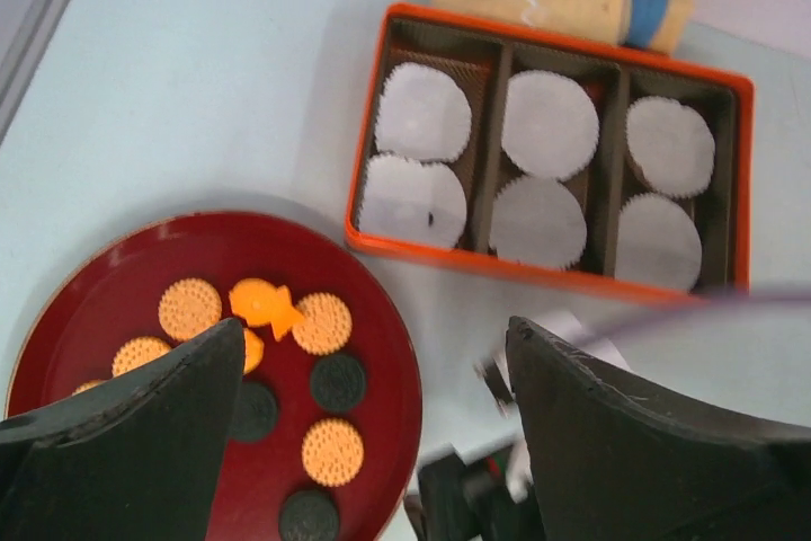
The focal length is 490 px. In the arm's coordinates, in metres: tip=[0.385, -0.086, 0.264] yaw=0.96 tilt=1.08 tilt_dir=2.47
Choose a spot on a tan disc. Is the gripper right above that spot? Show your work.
Tan disc: pixel (189, 304)
Going straight down, the gripper lands at: (347, 352)
Gap right in the picture ≈ -0.125 m
Gap up in the picture ≈ 0.038 m
Picture right, in the arm's axes = (cos(yaw), sin(yaw)) = (cos(0.96), sin(0.96)) = (0.574, 0.819)
Picture up, in the arm's axes = (-sin(yaw), cos(yaw)) = (-0.819, 0.574)
Move = gap right · picture right + gap up · picture up = -0.125 · (0.574, 0.819) + 0.038 · (-0.819, 0.574) = (-0.103, -0.081) m
Target = tip + move = (0.385, -0.086) + (-0.103, -0.081) = (0.282, -0.167) m
Distance to move = √((-0.103)² + (-0.081)²) = 0.131 m
Lined up (within 0.02 m)? 0.131 ≥ 0.02, so no
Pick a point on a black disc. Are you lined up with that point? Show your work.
Black disc: pixel (339, 378)
Going straight down, the gripper lands at: (347, 352)
Gap right in the picture ≈ -0.006 m
Gap up in the picture ≈ -0.020 m
Picture right, in the arm's axes = (cos(yaw), sin(yaw)) = (cos(0.96), sin(0.96)) = (0.574, 0.819)
Picture up, in the arm's axes = (-sin(yaw), cos(yaw)) = (-0.819, 0.574)
Move = gap right · picture right + gap up · picture up = -0.006 · (0.574, 0.819) + (-0.020) · (-0.819, 0.574) = (0.013, -0.016) m
Target = tip + move = (0.385, -0.086) + (0.013, -0.016) = (0.398, -0.102) m
Distance to move = √(0.013² + (-0.016)²) = 0.021 m
Lined up (within 0.02 m)? 0.021 ≥ 0.02, so no
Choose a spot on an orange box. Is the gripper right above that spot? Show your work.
Orange box: pixel (478, 50)
Going straight down, the gripper lands at: (347, 352)
Gap right in the picture ≈ 0.111 m
Gap up in the picture ≈ 0.257 m
Picture right, in the arm's axes = (cos(yaw), sin(yaw)) = (cos(0.96), sin(0.96)) = (0.574, 0.819)
Picture up, in the arm's axes = (-sin(yaw), cos(yaw)) = (-0.819, 0.574)
Move = gap right · picture right + gap up · picture up = 0.111 · (0.574, 0.819) + 0.257 · (-0.819, 0.574) = (-0.147, 0.238) m
Target = tip + move = (0.385, -0.086) + (-0.147, 0.238) = (0.238, 0.152) m
Distance to move = √((-0.147)² + 0.238²) = 0.280 m
Lined up (within 0.02 m)? 0.280 ≥ 0.02, so no
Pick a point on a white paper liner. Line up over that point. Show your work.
White paper liner: pixel (551, 121)
Going straight down, the gripper lands at: (347, 352)
Gap right in the picture ≈ 0.183 m
Gap up in the picture ≈ 0.205 m
Picture right, in the arm's axes = (cos(yaw), sin(yaw)) = (cos(0.96), sin(0.96)) = (0.574, 0.819)
Picture up, in the arm's axes = (-sin(yaw), cos(yaw)) = (-0.819, 0.574)
Move = gap right · picture right + gap up · picture up = 0.183 · (0.574, 0.819) + 0.205 · (-0.819, 0.574) = (-0.063, 0.268) m
Target = tip + move = (0.385, -0.086) + (-0.063, 0.268) = (0.322, 0.182) m
Distance to move = √((-0.063)² + 0.268²) = 0.275 m
Already lined up (within 0.02 m)? 0.275 ≥ 0.02, so no
